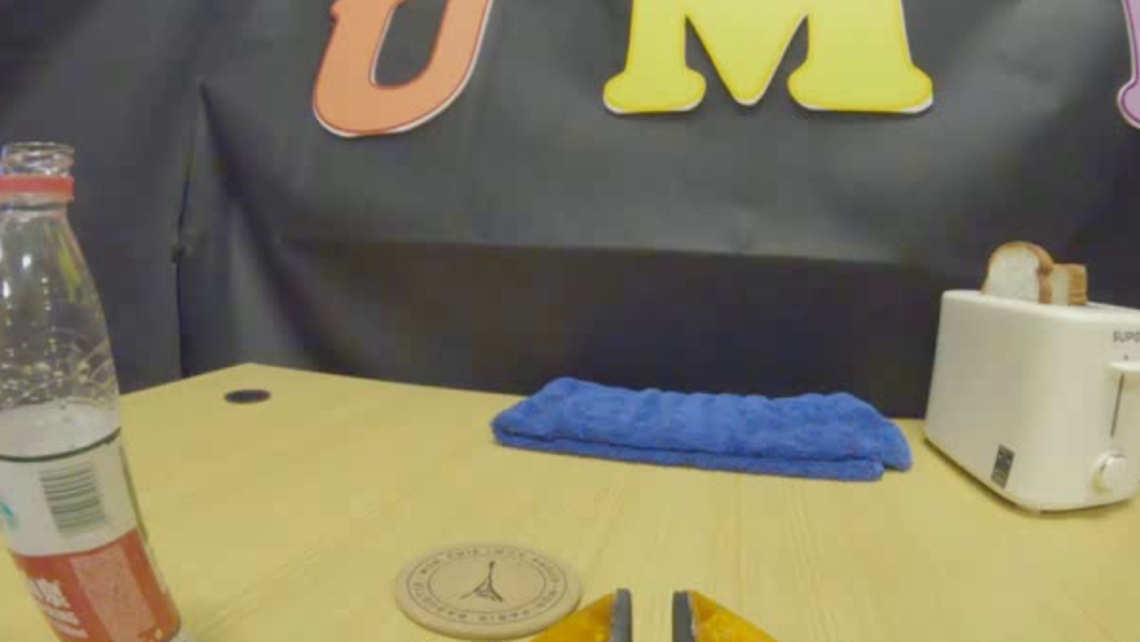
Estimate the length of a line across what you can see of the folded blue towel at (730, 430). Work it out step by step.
True span ≈ 37.5 cm
Opposite edges: (495, 416), (907, 441)
Apparent span = √((907 - 495)² + (441 - 416)²) = 413 px
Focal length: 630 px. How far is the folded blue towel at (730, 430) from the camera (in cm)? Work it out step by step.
Depth = focal length × true span / apparent span = 630 × 37.5 / 413 = 57.2 cm
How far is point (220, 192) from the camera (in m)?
0.77
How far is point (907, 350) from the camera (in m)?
0.65
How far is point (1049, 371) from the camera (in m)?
0.38
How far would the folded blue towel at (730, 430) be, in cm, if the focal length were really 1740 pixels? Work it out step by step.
Depth = focal length × true span / apparent span = 1740 × 37.5 / 413 = 158.0 cm
